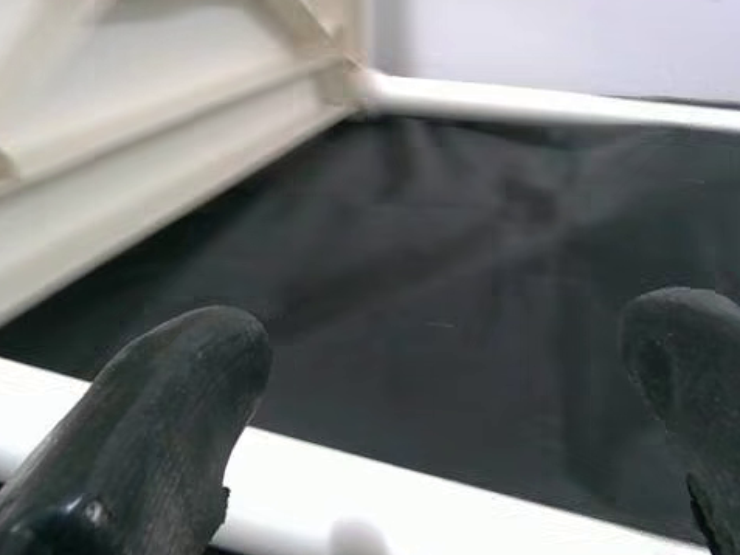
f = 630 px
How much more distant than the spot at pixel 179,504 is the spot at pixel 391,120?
Estimated 23.1 inches.
